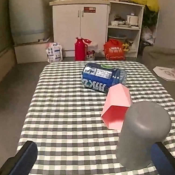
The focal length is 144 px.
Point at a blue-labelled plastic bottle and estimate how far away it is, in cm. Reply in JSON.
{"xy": [102, 78], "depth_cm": 35.3}
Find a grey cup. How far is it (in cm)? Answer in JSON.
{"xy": [142, 133], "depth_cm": 16.8}
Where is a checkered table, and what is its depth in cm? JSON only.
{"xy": [75, 129], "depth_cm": 28.9}
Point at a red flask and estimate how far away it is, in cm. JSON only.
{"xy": [79, 49], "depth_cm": 150.5}
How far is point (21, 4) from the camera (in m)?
1.281
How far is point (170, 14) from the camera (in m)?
1.428
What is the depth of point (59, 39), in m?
1.744
